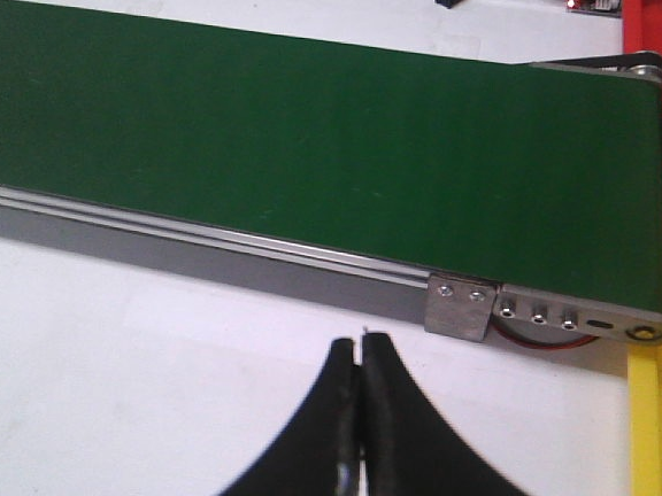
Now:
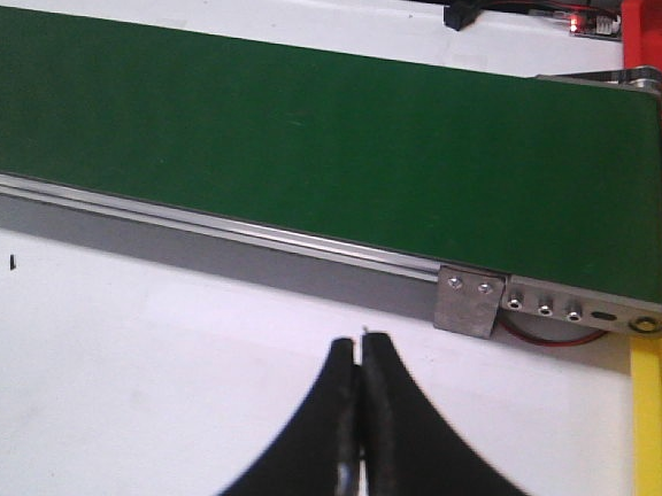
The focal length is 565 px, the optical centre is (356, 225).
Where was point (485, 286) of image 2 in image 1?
[477, 294]
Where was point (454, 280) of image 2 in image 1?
[444, 288]
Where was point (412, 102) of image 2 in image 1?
[399, 95]
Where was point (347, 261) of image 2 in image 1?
[335, 267]
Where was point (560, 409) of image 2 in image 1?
[555, 415]
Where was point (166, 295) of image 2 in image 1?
[148, 301]
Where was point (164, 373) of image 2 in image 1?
[148, 384]
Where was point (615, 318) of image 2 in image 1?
[612, 326]
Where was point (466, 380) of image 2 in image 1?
[458, 386]
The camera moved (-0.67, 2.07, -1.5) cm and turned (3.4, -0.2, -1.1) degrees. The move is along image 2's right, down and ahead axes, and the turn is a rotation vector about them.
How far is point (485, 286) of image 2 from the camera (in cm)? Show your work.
In image 1: (477, 294)
Lens distortion: small
Corrected for the turn = (477, 294) rotated by (-3.4, 0.2, 1.1) degrees = (479, 331)
Disparity in y = 331 − 286 = 45 px
Pixels from centre = 331 − 225 = 106 px
Depth = (focal length × move down − pixels from centre × move ahead) ÷ disparity = (565 × 2.07 − 106 × (-1.5)) ÷ 45 = (1169.55 − (-159)) ÷ 45 = 1328.55 ÷ 45 = 29.5 cm
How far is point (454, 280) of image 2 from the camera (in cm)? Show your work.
In image 1: (444, 288)
Lens distortion: small
Corrected for the turn = (444, 288) rotated by (-3.4, 0.2, 1.1) degrees = (445, 324)
Disparity in y = 324 − 280 = 44 px
Pixels from centre = 324 − 225 = 99 px
Depth = (focal length × move down − pixels from centre × move ahead) ÷ disparity = (565 × 2.07 − 99 × (-1.5)) ÷ 44 = (1169.55 − (-148.5)) ÷ 44 = 1318.05 ÷ 44 = 30.0 cm
